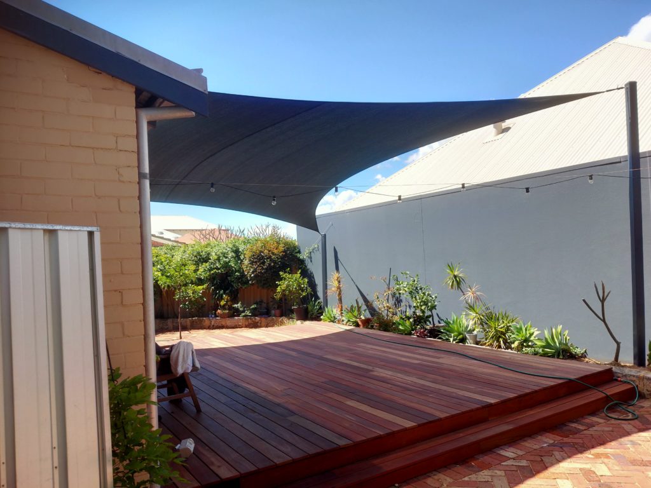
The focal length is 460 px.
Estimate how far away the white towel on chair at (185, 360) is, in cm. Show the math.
Edge pixels: (180, 340), (180, 375)
Actual size ≈ 31.5 cm
Apparent size = 375 - 340 = 35 px
Distance = focal length × actual size / apparent size = 460 × 31.5 / 35 = 414.0 cm
